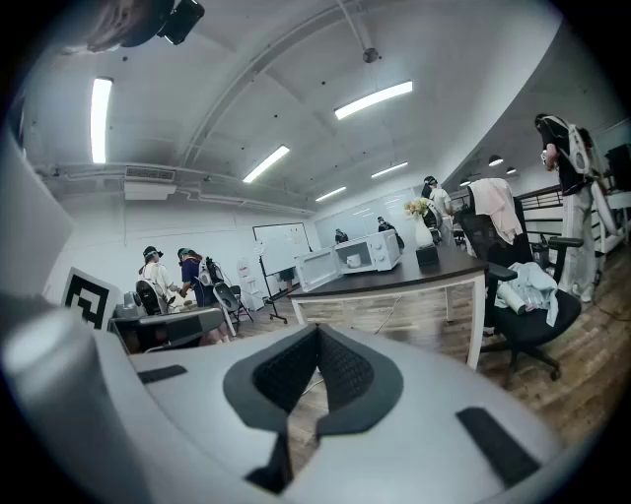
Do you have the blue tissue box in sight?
no
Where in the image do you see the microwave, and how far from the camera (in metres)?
column 357, row 257, 1.13 m
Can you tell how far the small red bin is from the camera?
not visible
